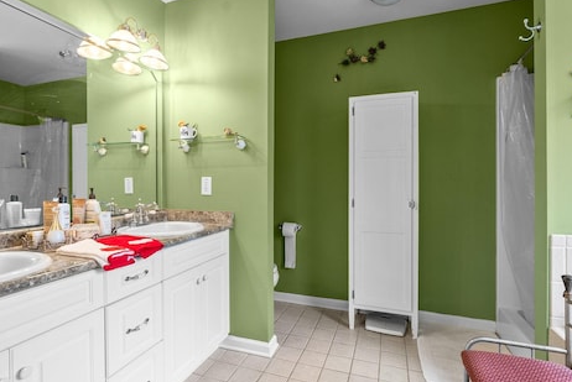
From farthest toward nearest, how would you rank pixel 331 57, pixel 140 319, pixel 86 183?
pixel 331 57
pixel 86 183
pixel 140 319

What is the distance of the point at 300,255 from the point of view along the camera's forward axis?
120 inches

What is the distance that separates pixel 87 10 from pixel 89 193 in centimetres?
110

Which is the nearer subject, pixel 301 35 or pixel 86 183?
pixel 86 183

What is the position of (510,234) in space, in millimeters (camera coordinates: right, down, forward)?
(1599, 302, 2318)

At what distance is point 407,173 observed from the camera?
2422 millimetres

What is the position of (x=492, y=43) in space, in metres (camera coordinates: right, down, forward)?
(1.62, -1.18, 2.48)

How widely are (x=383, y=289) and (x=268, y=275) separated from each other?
99 cm

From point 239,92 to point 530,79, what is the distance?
1.99 meters

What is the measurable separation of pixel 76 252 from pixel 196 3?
195 cm

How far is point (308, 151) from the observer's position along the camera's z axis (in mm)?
2983

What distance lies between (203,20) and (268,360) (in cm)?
246

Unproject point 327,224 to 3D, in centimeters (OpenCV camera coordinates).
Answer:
(38, 31, 295)

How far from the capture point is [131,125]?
6.87 feet

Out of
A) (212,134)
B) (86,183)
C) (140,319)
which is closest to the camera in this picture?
(140,319)

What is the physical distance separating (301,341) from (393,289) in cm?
82

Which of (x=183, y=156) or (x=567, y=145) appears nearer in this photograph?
(x=567, y=145)

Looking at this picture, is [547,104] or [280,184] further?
[280,184]

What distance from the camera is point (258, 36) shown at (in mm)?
2065

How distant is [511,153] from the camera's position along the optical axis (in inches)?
89.2

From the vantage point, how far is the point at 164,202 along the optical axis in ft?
7.56

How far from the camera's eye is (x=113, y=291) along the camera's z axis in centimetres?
123

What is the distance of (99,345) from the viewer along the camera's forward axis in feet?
3.85
